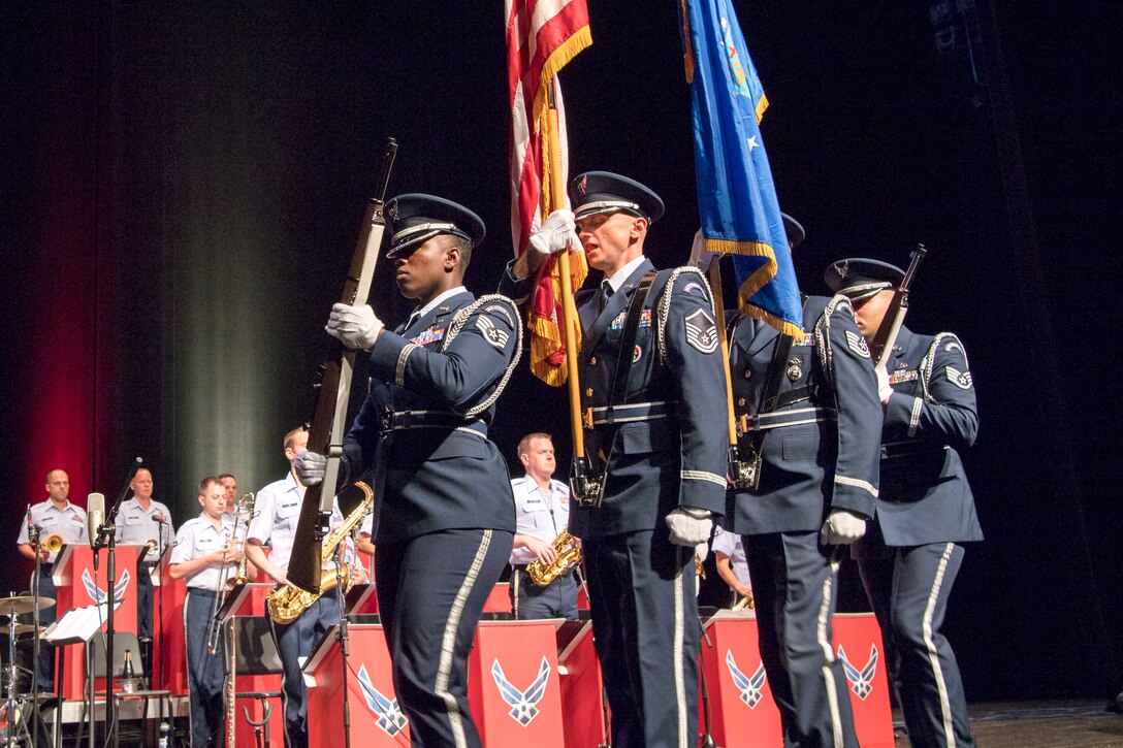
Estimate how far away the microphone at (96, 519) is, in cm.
596.9
